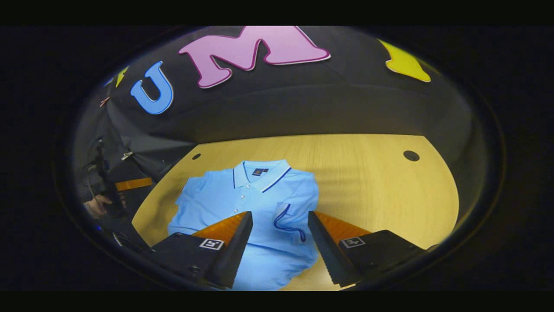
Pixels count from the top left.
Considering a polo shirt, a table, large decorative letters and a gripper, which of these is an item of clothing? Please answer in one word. Shirt
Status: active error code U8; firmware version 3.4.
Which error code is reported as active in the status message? The active error code is U8.
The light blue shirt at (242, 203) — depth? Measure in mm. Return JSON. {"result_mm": 341}
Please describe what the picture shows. A fisheye view shows a light blue polo shirt lying on a wooden table between two gripper jaws, with large colourful letters on a dark backdrop behind it.
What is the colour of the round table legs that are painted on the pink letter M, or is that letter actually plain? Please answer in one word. Plain
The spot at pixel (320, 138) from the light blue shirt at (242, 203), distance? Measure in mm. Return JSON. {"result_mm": 365}
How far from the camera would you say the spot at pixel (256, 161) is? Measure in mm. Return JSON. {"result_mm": 492}
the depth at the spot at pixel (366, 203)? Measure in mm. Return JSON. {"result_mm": 251}
